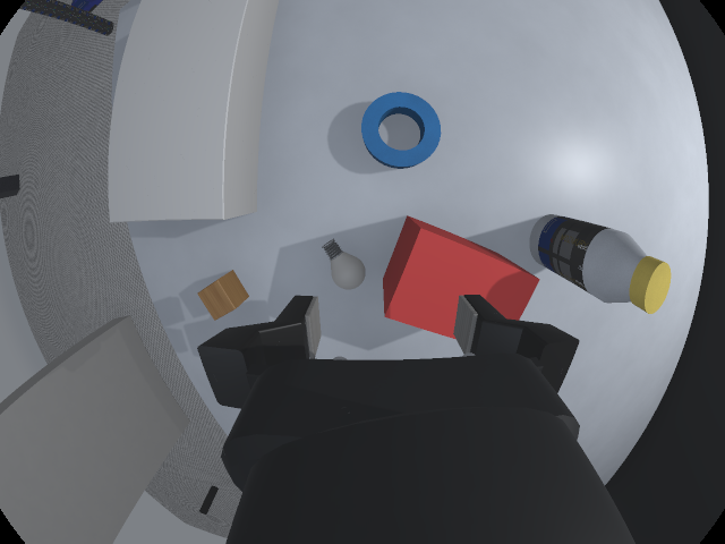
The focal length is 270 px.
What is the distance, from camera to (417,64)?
0.163m

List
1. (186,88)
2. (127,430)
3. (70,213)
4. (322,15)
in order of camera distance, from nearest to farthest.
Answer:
(186,88) < (322,15) < (127,430) < (70,213)

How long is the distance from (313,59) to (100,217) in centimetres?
161.2

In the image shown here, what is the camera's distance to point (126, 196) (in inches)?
6.00

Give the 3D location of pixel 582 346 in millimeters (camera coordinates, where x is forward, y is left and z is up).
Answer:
(230, -254, -86)

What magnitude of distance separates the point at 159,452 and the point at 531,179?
6.269 ft

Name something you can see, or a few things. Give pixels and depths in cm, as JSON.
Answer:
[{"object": "bulb", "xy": [344, 266], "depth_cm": 19.2}, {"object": "cube", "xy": [223, 295], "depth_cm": 19.9}, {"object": "block", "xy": [449, 278], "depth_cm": 14.4}, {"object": "box", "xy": [189, 110], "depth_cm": 13.3}, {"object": "bottle", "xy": [600, 261], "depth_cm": 11.5}]

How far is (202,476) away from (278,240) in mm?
2745

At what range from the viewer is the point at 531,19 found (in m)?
0.134

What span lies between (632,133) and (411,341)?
0.332 meters

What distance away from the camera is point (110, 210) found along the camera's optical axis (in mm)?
156

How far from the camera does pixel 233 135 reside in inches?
5.85

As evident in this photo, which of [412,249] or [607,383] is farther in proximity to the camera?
[607,383]

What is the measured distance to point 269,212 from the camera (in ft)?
0.676

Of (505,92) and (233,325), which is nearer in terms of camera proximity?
(505,92)

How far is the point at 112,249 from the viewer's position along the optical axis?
3.307 ft

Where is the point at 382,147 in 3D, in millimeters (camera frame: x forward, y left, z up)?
(170, -13, 84)

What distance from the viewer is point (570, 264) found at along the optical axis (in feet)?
0.475
